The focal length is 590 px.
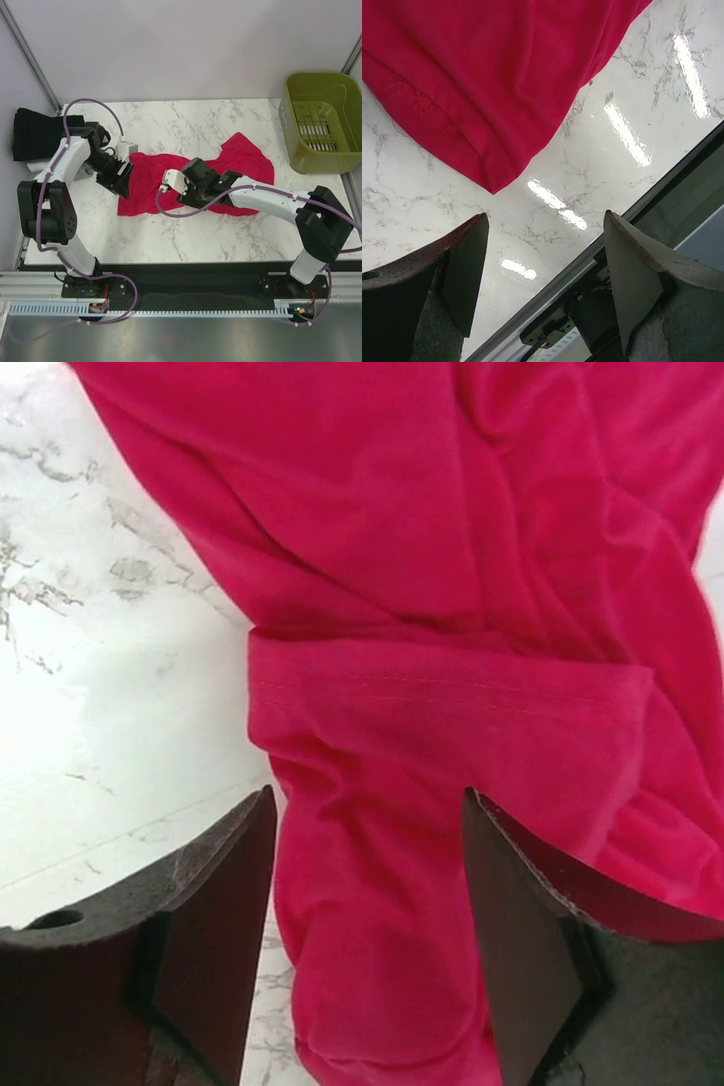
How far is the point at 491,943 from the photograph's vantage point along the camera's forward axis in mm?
116

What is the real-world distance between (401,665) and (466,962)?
0.110m

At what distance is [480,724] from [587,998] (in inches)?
5.61

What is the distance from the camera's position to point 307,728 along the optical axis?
0.641 feet

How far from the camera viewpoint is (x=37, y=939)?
0.064 metres

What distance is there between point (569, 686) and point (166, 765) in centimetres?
14.3

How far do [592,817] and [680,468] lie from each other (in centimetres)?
13.4

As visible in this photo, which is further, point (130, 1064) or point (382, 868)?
point (382, 868)

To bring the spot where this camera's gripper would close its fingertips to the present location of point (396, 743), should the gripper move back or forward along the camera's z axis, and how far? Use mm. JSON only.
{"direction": "forward", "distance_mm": 52}

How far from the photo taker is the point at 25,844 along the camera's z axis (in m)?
0.197

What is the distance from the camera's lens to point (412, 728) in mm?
199

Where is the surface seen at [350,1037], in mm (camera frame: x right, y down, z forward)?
(-4, 120, 224)

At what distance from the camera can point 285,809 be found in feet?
0.720

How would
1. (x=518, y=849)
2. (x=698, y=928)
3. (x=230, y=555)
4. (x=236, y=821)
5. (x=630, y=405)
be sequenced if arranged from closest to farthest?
1. (x=698, y=928)
2. (x=518, y=849)
3. (x=236, y=821)
4. (x=230, y=555)
5. (x=630, y=405)

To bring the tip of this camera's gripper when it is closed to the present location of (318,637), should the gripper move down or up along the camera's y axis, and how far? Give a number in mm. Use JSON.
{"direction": "up", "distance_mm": 49}

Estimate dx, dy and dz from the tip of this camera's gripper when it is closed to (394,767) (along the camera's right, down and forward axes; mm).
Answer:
(10, -6, 57)

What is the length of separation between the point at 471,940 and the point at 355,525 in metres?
0.147

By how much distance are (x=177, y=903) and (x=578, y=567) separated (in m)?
0.185

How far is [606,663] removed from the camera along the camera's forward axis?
0.208 metres

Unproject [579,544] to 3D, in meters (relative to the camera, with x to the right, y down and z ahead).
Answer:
(0.077, -0.063, 0.205)

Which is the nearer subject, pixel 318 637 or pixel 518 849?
pixel 518 849

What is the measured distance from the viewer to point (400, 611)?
196mm

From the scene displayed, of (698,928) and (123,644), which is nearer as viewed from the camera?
(698,928)

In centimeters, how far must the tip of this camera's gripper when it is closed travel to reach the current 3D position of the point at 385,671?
5.8

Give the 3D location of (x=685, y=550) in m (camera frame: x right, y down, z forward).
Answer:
(0.126, -0.068, 0.226)

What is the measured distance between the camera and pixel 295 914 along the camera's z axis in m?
0.230

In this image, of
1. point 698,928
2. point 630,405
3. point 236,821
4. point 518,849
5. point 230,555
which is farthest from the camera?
point 630,405
